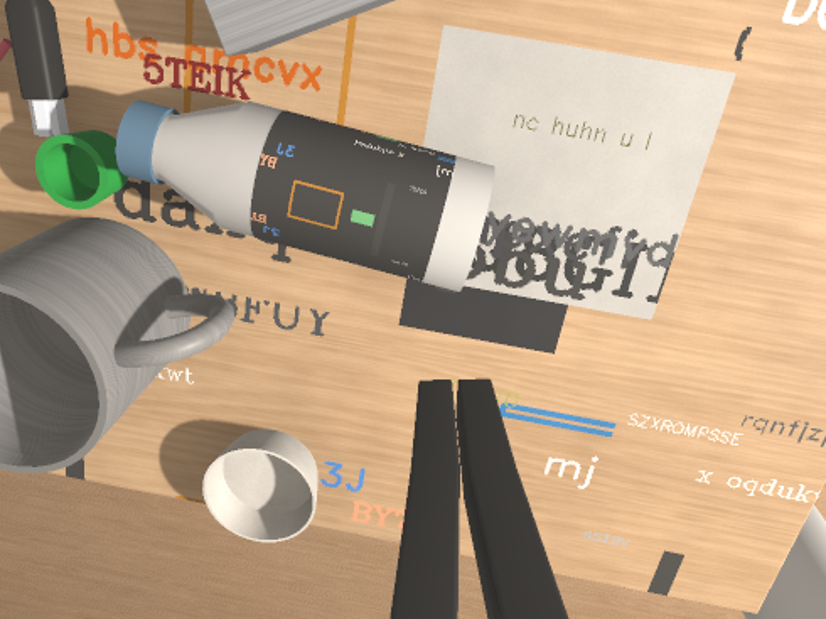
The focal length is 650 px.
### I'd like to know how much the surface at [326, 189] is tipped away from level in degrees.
16

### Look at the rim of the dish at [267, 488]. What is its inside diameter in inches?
2

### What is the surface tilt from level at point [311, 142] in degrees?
53

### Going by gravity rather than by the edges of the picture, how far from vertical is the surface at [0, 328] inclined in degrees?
0

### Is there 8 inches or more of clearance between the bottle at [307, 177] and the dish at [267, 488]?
nope

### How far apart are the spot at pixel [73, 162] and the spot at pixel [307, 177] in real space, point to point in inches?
5

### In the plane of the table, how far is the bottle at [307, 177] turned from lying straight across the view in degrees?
14

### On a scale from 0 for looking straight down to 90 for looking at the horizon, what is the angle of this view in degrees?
24

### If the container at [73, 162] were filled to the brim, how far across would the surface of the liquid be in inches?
1

